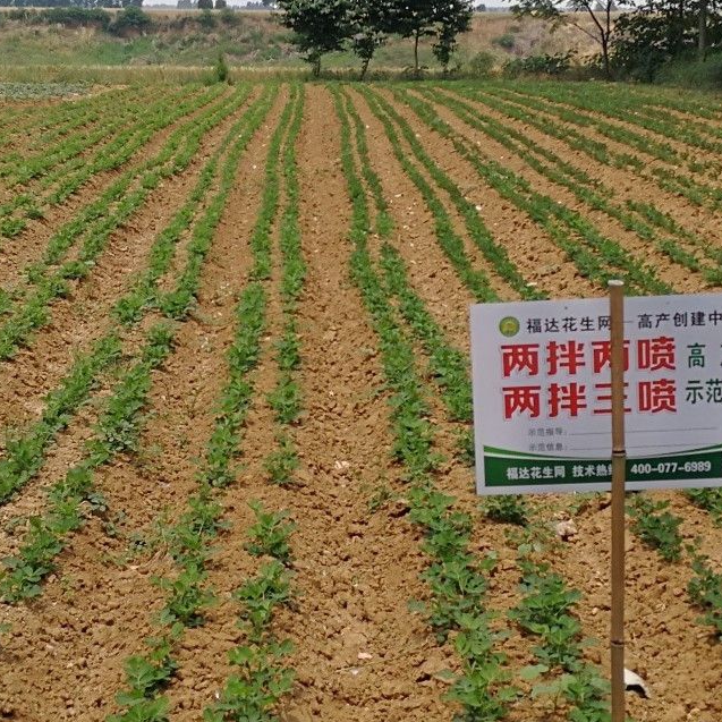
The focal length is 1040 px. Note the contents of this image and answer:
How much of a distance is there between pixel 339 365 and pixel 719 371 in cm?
666

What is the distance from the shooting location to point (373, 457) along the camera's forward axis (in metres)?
8.06

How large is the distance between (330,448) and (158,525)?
176cm

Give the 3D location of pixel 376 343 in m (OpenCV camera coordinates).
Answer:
(0.16, -0.19, 10.59)

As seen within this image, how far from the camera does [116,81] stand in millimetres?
43888

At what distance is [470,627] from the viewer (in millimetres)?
5438

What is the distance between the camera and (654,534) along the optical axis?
256 inches

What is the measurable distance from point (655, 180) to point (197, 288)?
7911mm

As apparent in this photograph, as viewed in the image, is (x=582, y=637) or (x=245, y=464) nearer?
(x=582, y=637)

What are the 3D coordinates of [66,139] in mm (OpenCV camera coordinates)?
(-6315, -4741, 21673)

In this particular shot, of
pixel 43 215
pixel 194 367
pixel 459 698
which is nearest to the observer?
pixel 459 698

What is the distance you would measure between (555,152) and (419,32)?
35028 millimetres

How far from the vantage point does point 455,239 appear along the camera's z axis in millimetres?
13931

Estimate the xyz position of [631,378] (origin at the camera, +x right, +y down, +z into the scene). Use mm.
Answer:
(946, 54, 3680)

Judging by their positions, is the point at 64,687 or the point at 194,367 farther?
the point at 194,367

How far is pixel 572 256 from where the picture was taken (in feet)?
41.2

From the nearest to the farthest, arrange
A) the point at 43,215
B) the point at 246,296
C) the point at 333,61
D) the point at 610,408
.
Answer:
the point at 610,408, the point at 246,296, the point at 43,215, the point at 333,61

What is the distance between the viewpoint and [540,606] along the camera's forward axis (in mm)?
5629

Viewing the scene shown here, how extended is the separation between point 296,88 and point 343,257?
26.5 m

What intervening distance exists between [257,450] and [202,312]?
3957 mm

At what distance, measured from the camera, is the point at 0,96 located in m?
31.9

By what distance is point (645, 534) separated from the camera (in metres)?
6.57

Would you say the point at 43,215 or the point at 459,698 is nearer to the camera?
the point at 459,698
